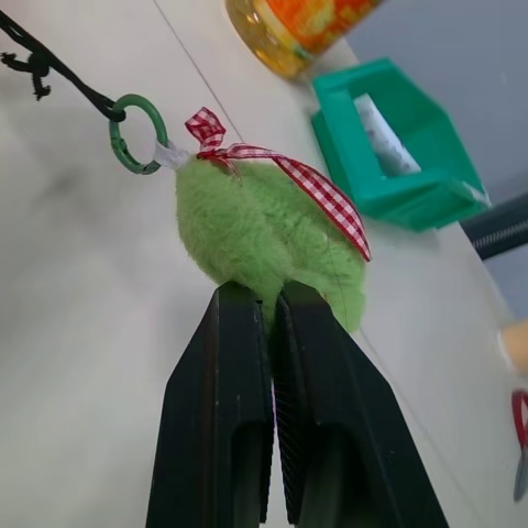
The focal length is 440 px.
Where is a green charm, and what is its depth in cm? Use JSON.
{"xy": [268, 237], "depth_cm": 9.9}
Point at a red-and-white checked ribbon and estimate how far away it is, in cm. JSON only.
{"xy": [290, 176], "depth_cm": 11.8}
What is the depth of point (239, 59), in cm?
35.2
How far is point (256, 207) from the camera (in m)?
0.102
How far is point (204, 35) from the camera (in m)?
0.329
